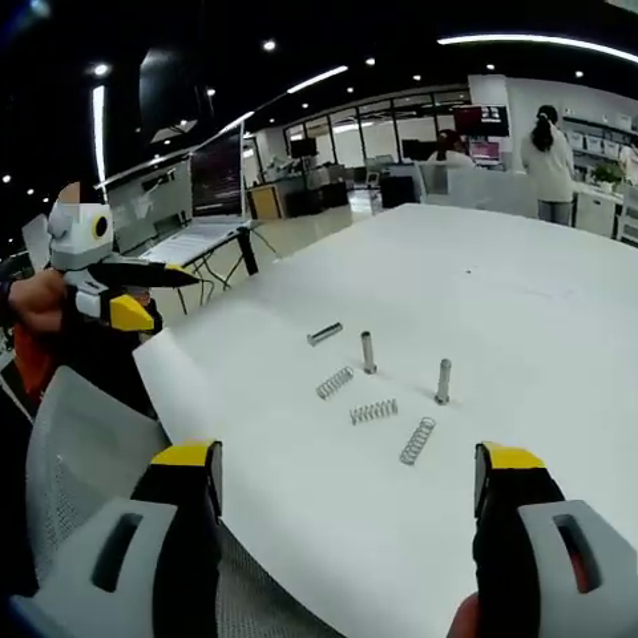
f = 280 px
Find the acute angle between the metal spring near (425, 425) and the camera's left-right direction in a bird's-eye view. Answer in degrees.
approximately 51 degrees
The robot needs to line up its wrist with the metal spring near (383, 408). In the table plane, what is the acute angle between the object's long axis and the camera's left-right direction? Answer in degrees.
approximately 6 degrees
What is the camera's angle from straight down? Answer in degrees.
approximately 59 degrees
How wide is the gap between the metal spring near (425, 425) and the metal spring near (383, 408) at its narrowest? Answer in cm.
approximately 3.2 centimetres
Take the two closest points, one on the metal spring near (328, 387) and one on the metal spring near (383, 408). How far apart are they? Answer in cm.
approximately 4.1 centimetres
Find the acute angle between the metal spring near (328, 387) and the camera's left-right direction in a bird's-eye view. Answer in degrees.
approximately 39 degrees
